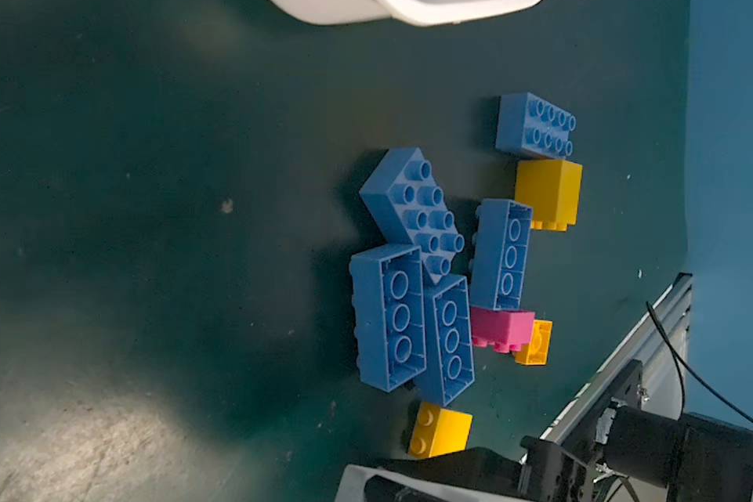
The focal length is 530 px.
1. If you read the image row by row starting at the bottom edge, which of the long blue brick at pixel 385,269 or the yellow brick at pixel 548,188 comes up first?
the long blue brick
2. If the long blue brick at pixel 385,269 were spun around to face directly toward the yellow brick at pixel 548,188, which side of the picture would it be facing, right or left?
right
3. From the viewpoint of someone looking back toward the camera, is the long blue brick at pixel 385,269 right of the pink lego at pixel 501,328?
yes
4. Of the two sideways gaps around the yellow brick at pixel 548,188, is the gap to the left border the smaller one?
no
